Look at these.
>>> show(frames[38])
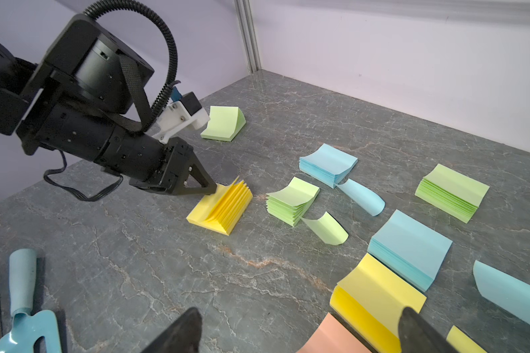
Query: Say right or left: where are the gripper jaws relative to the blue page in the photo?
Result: Left
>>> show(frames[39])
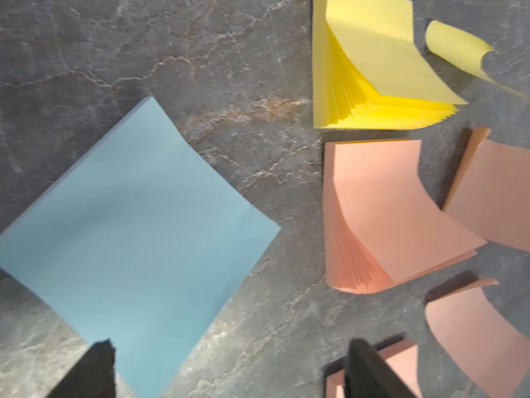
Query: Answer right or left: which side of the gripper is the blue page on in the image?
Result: Left
